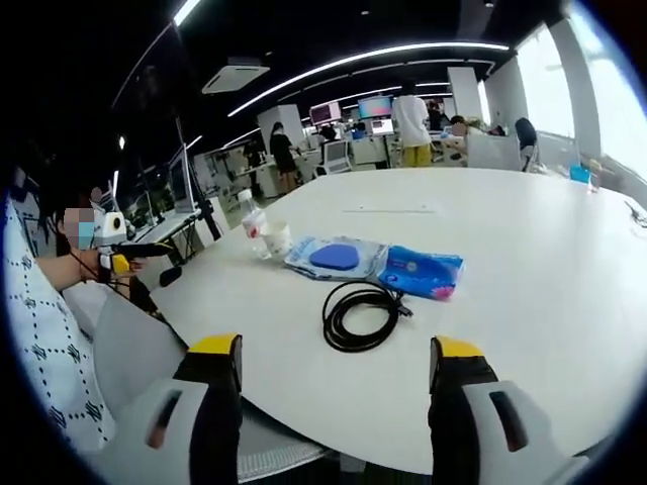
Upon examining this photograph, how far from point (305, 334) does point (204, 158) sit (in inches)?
241.25

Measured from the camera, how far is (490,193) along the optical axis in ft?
1.895

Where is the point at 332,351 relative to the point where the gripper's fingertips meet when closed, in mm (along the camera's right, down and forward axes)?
(-13, 86, 134)

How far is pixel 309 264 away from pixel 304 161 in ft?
11.826

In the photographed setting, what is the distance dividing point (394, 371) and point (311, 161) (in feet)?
12.466

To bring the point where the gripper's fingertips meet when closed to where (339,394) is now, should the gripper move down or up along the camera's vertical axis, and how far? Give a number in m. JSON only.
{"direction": "down", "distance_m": 0.116}

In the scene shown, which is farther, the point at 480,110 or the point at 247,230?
the point at 480,110

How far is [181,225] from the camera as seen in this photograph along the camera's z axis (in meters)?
0.571

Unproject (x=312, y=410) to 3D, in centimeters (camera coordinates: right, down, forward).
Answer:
(-2.3, 18.7, 18.9)

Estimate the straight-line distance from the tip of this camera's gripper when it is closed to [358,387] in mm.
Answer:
135

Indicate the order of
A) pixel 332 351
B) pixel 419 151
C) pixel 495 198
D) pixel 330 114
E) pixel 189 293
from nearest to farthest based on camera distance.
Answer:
pixel 332 351
pixel 189 293
pixel 495 198
pixel 419 151
pixel 330 114

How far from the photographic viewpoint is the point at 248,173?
4593 mm

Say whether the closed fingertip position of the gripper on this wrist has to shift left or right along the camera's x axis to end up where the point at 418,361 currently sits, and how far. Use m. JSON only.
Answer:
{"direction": "right", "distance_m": 0.091}

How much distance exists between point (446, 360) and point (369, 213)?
578 millimetres

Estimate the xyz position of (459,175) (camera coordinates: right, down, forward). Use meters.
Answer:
(0.569, -0.318, 0.807)

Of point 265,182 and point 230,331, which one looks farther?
point 265,182

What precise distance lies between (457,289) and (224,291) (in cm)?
47.0

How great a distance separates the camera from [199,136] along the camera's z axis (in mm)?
4418

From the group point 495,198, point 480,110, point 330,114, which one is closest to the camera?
point 495,198

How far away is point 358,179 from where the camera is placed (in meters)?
1.038

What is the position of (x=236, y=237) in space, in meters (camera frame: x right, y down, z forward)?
(-0.355, -0.028, 0.724)

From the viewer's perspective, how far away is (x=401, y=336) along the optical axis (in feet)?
0.835

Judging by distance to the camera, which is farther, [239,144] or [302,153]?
[239,144]

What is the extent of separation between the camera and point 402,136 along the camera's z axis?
2.409 metres

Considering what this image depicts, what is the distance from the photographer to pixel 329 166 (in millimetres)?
3031

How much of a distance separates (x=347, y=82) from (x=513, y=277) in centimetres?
622.7

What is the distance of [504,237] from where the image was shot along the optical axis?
364mm
